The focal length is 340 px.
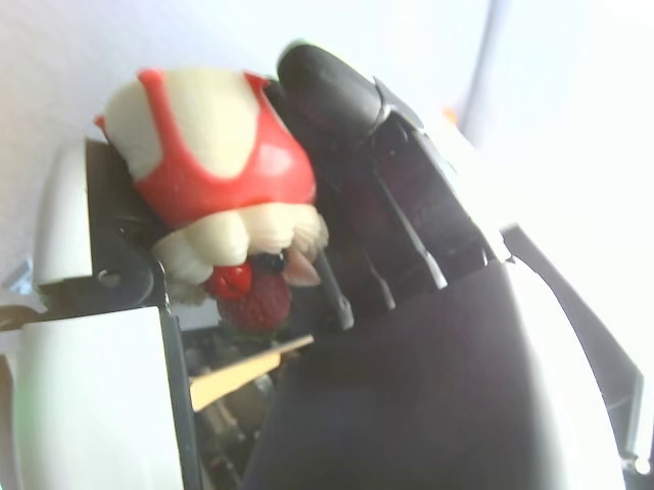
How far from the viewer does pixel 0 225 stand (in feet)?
0.702

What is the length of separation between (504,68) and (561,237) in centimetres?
25.9

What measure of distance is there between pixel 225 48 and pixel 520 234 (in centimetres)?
48.7

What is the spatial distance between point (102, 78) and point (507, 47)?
1.164 feet

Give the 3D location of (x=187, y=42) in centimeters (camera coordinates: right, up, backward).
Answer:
(-8.8, 11.9, -18.2)

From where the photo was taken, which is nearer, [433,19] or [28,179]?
[28,179]

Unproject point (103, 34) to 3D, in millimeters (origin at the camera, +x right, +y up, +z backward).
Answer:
(-116, 107, -155)

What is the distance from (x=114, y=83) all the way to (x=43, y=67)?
0.031 m

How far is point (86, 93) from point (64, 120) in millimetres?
21

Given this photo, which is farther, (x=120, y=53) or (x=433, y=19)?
(x=433, y=19)

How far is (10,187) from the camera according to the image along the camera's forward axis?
19.5cm

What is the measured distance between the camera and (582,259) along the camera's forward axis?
48.0cm

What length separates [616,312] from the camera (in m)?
0.471

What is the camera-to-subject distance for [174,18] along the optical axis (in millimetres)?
168

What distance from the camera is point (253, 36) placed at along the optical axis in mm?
201

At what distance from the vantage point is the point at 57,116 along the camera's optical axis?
176mm

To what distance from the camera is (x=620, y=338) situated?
475 mm

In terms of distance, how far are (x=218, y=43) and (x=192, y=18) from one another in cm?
2.0

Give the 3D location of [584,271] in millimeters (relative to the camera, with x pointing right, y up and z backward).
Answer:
(337, -15, -483)

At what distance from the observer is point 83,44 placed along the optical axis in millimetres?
154
